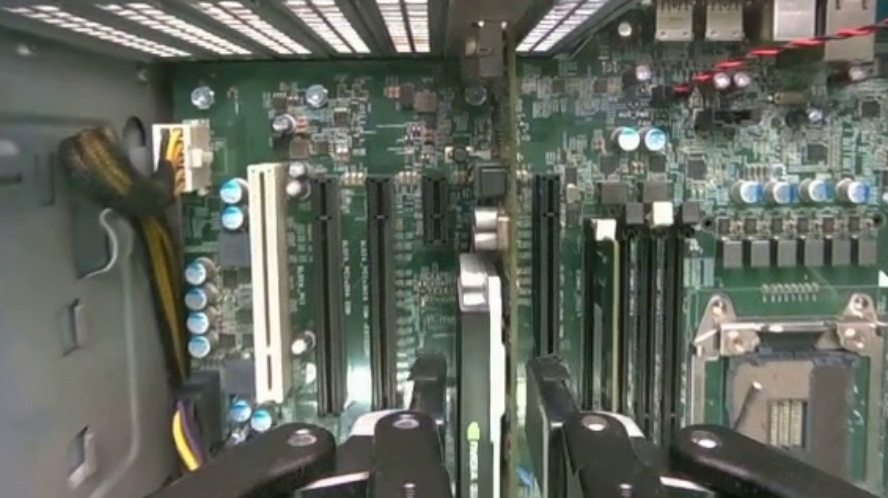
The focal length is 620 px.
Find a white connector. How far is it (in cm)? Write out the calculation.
Location: (266, 178)
Edge pixels: (266, 164), (271, 401)
Apparent size = sqrt((271 - 266)^2 + (401 - 164)^2) = 237 px
True size: about 8.5 cm
Distance from the camera = focal length * true size / apparent size = 620 * 8.5 / 237 = 22.2 cm
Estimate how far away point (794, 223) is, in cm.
23.5
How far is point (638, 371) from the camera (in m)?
0.24
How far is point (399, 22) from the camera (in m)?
0.16
